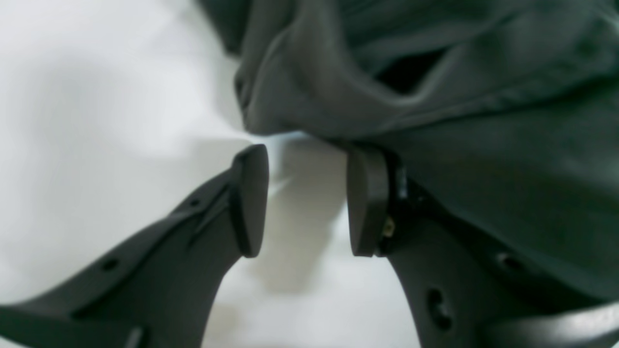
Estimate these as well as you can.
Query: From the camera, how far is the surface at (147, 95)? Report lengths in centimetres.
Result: 11.5 cm
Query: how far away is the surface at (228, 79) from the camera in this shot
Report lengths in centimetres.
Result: 11.6 cm
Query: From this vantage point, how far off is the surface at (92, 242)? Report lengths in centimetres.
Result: 12.3 cm
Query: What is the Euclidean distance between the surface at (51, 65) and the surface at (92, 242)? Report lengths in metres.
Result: 0.081 m
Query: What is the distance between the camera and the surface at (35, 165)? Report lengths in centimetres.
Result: 11.7 cm
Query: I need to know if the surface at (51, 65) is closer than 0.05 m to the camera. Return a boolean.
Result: False
